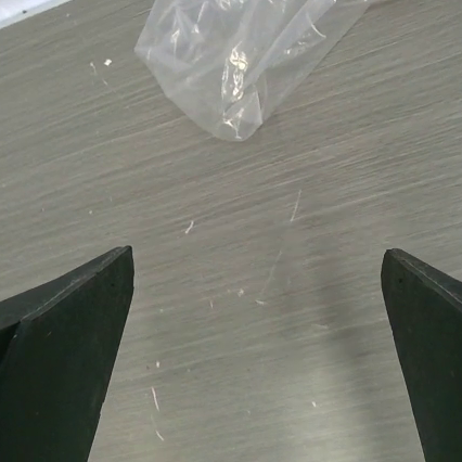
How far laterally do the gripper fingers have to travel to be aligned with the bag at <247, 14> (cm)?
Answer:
1.2 cm left
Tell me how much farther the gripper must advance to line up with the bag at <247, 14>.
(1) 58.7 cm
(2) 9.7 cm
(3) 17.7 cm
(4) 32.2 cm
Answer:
4
